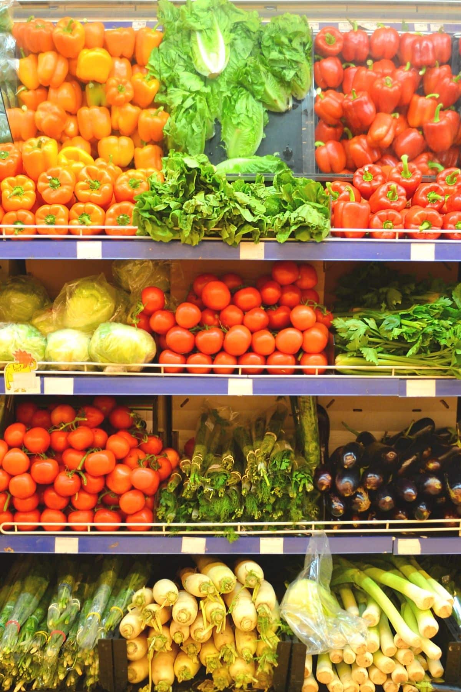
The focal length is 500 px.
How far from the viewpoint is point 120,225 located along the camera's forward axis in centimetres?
203

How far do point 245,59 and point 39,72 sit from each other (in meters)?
0.99

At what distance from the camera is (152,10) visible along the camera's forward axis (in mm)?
2574

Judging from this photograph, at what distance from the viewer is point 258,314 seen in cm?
212

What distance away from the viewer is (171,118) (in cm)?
232

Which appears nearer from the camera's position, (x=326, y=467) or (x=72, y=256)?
(x=72, y=256)

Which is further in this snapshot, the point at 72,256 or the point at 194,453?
the point at 194,453

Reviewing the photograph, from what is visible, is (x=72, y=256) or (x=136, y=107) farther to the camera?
(x=136, y=107)

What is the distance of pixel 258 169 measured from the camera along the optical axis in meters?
2.29

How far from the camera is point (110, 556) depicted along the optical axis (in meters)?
2.42

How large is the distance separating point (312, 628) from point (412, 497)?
693 millimetres

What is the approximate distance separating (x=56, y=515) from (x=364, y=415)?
1616mm

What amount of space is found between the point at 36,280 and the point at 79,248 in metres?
0.73

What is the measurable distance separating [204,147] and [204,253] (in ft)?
2.56

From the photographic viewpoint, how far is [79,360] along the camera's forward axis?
84.0 inches

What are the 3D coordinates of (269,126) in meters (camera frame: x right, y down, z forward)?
(0.20, -1.10, 2.52)

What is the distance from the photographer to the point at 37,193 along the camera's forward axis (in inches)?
87.4

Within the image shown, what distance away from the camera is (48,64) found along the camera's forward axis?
92.8 inches

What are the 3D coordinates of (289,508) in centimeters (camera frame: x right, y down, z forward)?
(26, 71, 220)

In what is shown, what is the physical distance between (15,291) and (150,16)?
5.13 feet

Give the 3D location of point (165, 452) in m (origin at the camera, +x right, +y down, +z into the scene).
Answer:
(-0.31, 0.51, 2.38)
